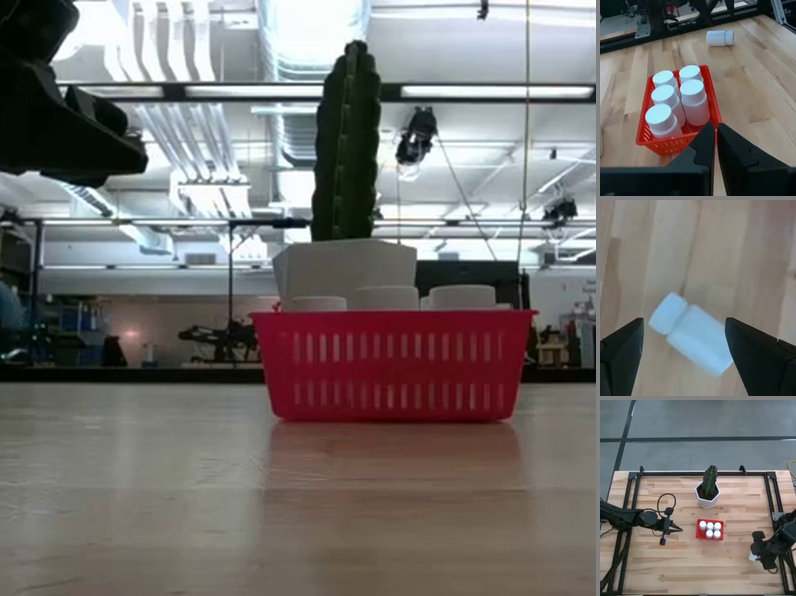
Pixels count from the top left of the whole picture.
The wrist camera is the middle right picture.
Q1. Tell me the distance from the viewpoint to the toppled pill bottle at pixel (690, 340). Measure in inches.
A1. About 5.3 in.

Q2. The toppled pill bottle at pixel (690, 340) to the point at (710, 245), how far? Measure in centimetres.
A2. Roughly 9.4 cm in a straight line.

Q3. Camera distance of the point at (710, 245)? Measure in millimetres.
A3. About 175 mm from the camera.

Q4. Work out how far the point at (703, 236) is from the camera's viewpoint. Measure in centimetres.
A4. It's about 17.5 cm away.

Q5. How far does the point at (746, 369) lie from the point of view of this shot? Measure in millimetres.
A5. I'd estimate 88 mm.

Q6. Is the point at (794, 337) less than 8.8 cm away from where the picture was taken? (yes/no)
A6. No.

